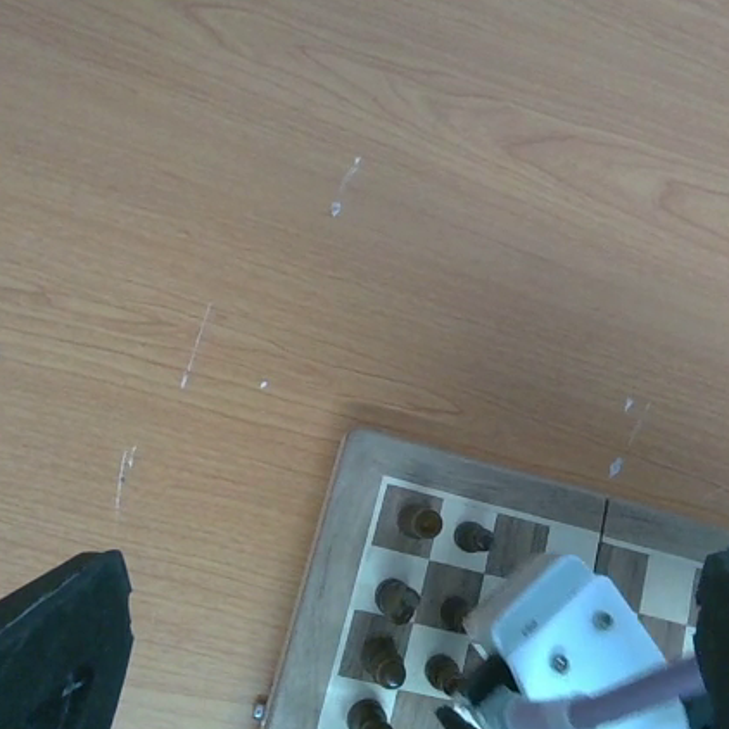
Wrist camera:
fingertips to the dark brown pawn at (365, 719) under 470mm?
yes
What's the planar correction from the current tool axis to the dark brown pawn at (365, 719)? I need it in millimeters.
Left by 21mm, down by 201mm.
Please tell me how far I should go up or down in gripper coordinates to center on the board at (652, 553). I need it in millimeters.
Down by 178mm.
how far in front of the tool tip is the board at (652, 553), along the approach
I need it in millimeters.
Approximately 210mm.
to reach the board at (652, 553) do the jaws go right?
yes
